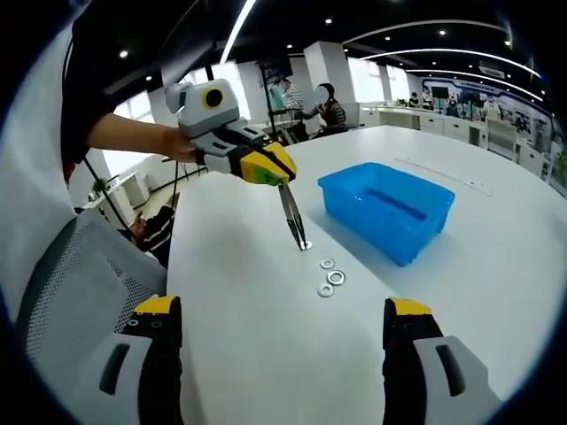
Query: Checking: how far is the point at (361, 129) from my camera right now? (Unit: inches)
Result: 34 inches
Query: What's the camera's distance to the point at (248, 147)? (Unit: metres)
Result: 0.19 metres
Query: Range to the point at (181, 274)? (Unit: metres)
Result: 0.22 metres
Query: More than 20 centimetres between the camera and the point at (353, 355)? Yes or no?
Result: No
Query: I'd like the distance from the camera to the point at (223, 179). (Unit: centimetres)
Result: 55 centimetres
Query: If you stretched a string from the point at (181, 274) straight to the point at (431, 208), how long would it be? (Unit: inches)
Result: 14 inches
